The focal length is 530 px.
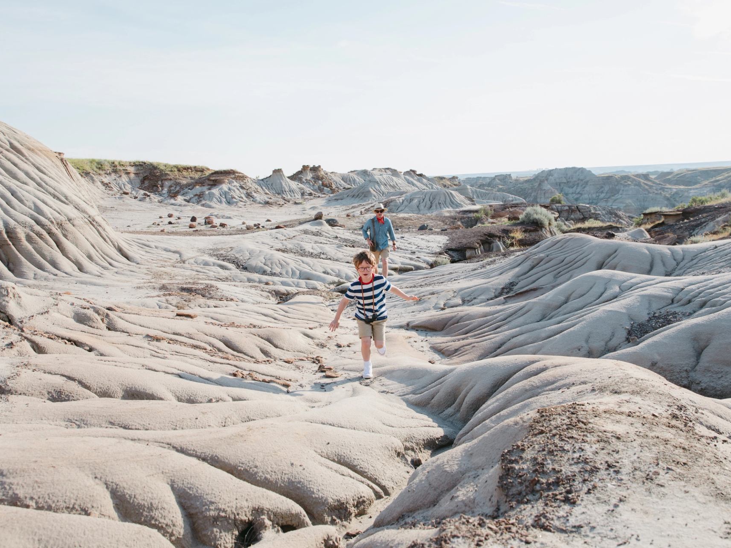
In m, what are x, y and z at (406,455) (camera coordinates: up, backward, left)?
(-1.38, -4.00, -0.31)

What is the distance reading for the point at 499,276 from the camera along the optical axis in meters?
11.5

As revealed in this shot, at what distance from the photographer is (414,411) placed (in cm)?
482

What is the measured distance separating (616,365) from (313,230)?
18.6m

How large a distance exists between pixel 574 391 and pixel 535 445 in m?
1.02

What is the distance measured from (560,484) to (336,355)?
4.82 meters

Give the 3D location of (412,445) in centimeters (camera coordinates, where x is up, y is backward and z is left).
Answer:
(-134, -410, -36)

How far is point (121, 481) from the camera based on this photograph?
113 inches

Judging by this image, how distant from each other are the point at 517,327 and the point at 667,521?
5.45m

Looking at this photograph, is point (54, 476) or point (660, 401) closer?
point (54, 476)

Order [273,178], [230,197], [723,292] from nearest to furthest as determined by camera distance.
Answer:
1. [723,292]
2. [230,197]
3. [273,178]

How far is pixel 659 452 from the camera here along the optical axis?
8.80ft

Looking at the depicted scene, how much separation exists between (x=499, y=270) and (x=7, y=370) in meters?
9.94

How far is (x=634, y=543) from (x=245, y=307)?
7.44 metres

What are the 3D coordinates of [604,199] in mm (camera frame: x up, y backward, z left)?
(10368, -73642, -33404)

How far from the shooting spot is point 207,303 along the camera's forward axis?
32.0ft

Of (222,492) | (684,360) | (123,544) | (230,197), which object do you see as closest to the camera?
(123,544)

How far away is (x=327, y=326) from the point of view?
29.3 ft

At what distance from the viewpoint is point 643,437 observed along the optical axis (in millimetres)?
2826

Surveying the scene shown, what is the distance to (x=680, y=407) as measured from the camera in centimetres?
327

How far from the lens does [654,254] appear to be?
9.68m

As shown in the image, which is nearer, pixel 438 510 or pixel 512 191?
pixel 438 510

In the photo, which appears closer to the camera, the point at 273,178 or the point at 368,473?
the point at 368,473
